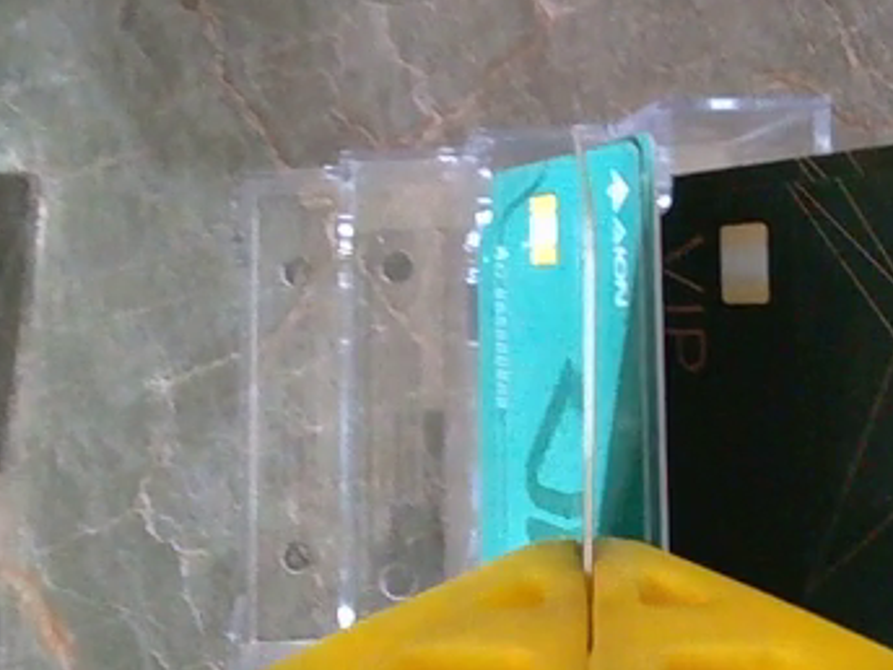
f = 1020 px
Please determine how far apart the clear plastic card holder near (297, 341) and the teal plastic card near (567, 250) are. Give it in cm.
9.7
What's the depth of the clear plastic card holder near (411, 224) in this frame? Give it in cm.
22.7
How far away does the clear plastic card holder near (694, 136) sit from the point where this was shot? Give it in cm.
23.2
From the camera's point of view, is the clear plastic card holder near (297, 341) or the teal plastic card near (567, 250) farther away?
clear plastic card holder
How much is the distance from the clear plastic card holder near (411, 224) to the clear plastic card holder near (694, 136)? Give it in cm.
6.7
